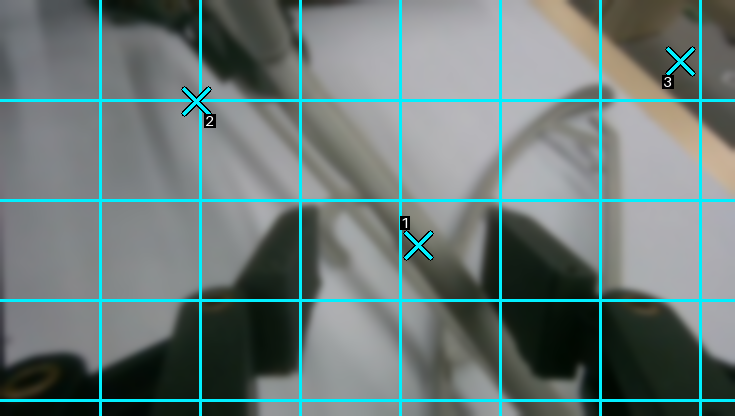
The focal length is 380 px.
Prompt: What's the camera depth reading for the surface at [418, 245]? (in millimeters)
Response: 112

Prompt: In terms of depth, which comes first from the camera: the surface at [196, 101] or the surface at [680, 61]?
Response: surface at [196, 101]

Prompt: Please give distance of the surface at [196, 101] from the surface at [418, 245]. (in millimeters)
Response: 234

